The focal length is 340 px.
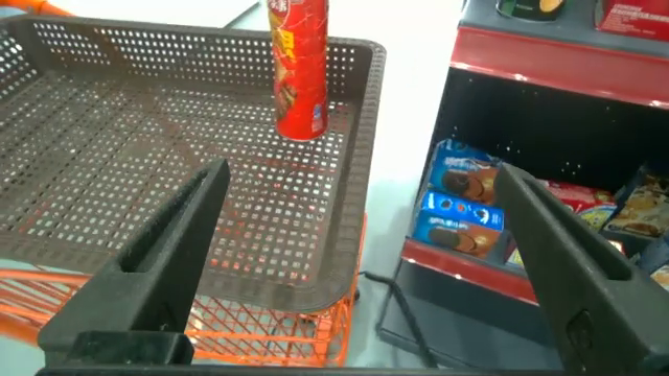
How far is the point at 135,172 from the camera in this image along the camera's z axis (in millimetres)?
384

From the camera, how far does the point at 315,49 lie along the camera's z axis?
1.062 feet

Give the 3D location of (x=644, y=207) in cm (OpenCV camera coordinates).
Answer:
(54.3, 2.6, 59.3)

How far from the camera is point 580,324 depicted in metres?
0.084

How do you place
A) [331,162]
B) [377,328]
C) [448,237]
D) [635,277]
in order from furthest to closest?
[377,328] > [448,237] > [331,162] > [635,277]

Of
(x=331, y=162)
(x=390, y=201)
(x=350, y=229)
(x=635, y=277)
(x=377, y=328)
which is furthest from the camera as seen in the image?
(x=390, y=201)

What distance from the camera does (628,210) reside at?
0.605 m

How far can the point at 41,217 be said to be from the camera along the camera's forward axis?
347mm

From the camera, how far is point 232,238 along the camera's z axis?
0.334 meters

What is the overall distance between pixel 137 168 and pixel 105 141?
0.069 metres

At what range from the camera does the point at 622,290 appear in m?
0.077

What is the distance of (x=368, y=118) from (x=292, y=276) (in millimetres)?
170

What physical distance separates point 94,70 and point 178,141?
0.700 ft

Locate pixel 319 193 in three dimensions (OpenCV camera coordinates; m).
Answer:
(-0.016, 0.001, 0.366)

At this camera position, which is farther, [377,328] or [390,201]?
[390,201]

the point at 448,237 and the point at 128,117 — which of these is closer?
the point at 128,117

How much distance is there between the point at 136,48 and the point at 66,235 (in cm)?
27.6

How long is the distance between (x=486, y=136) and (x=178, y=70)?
1.847ft

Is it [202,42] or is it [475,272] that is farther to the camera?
[475,272]

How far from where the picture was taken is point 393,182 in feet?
4.503

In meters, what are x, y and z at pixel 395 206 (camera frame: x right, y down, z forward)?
(0.232, 0.052, 1.303)

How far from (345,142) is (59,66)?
44.7cm

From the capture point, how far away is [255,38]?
436mm
